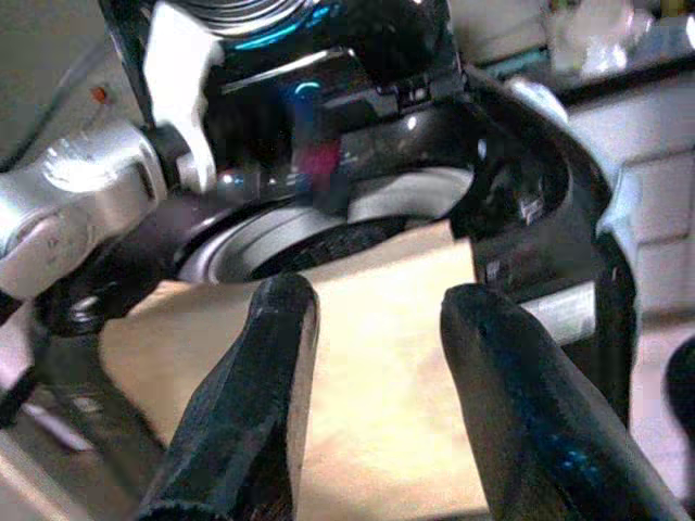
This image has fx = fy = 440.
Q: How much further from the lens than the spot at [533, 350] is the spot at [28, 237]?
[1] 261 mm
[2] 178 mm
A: [2]
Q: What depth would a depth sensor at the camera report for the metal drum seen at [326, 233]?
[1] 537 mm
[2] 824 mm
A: [2]
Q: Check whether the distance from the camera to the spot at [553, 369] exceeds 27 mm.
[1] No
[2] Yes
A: [2]
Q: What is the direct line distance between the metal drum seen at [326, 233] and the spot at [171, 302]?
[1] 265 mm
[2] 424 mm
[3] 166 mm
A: [2]
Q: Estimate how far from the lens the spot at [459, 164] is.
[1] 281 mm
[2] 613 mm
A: [2]
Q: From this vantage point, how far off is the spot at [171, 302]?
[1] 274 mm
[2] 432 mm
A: [2]
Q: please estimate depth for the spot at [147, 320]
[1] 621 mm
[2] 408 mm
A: [2]
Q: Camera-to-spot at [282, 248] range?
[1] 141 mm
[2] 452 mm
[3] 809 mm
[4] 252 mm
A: [3]
